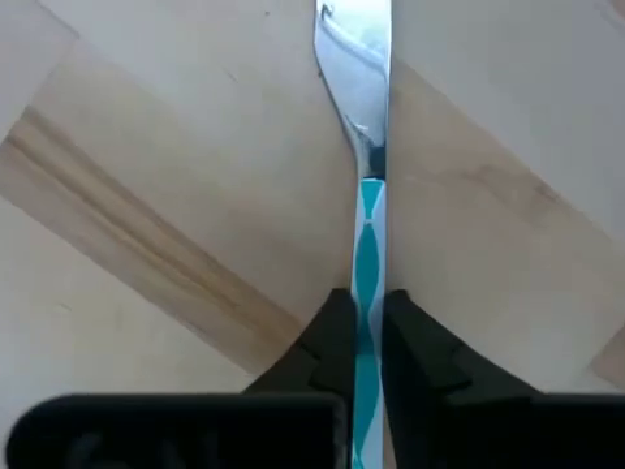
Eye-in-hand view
[INFO] the point at (271, 308) depth (from camera): 10.4 cm
[INFO] the point at (133, 46) distance from viewpoint: 9.6 cm
[INFO] the point at (422, 142) depth (from camera): 9.8 cm
